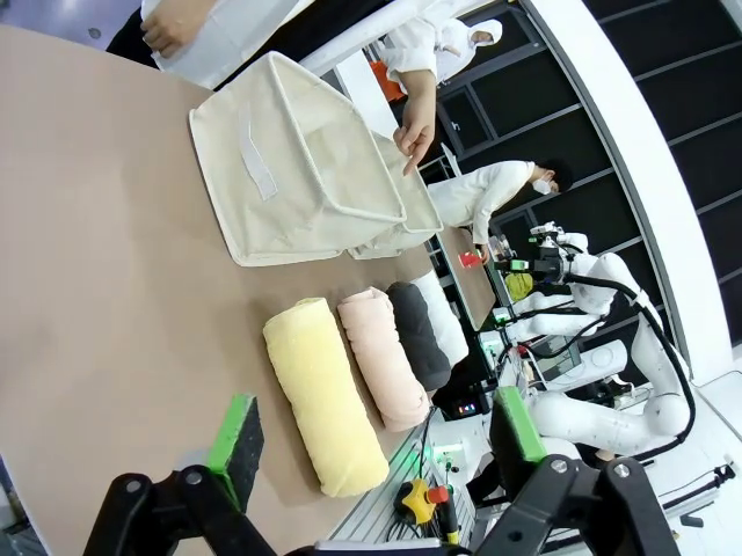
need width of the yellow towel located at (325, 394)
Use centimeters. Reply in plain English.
Around 7.4 centimeters across.
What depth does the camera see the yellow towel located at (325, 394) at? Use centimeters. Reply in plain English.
42.4 centimeters, roughly.
